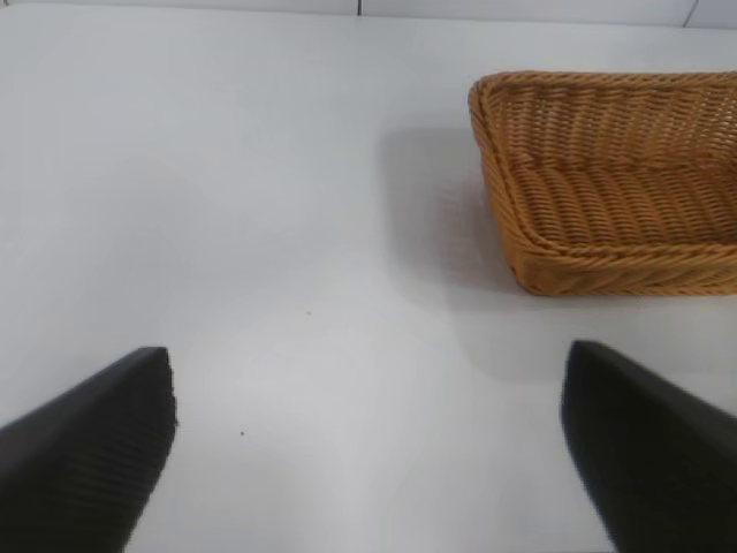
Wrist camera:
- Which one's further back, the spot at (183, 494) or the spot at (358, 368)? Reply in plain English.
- The spot at (358, 368) is further away.
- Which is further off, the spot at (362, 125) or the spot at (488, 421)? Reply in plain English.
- The spot at (362, 125) is further.
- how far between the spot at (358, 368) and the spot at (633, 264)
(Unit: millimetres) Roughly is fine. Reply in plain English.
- It comes to 186 millimetres.
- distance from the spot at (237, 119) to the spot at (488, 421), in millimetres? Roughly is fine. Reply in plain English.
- 351 millimetres or so.
